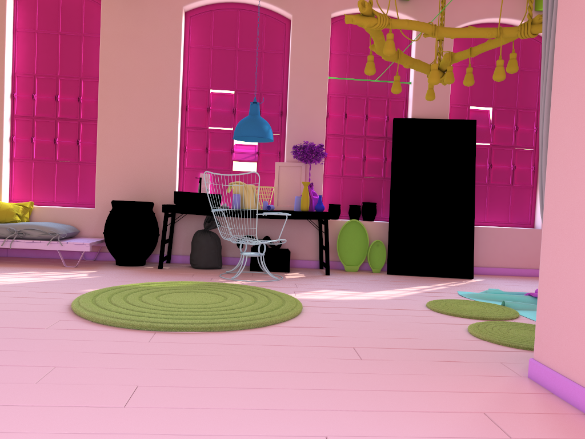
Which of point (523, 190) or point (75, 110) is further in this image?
point (523, 190)

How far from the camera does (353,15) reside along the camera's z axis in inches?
158

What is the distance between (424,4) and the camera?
7.18 meters

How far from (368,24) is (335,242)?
370 centimetres

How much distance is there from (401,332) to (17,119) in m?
6.13

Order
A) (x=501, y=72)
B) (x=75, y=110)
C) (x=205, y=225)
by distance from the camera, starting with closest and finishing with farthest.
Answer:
(x=501, y=72) < (x=205, y=225) < (x=75, y=110)

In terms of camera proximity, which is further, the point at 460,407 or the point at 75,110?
the point at 75,110

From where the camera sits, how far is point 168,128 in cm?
699

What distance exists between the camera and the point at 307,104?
7.12 m

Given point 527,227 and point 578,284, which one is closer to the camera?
point 578,284

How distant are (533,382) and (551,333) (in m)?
0.30

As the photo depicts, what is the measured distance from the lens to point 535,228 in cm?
748

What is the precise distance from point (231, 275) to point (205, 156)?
2.03m

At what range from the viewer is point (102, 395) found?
7.48ft

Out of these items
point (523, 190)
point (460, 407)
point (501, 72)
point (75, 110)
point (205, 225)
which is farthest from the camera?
point (523, 190)

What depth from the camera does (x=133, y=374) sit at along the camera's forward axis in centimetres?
257

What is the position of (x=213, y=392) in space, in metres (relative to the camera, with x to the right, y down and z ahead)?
(-0.37, 0.79, 2.38)

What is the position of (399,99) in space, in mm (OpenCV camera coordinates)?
(1562, -1849, 7428)

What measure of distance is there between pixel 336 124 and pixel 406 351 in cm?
473

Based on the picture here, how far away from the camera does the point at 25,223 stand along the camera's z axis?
6.26 meters

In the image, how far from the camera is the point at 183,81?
7.18 meters

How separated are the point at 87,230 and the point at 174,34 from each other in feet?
9.64

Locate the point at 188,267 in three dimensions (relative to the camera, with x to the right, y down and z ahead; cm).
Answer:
(-138, 55, 671)
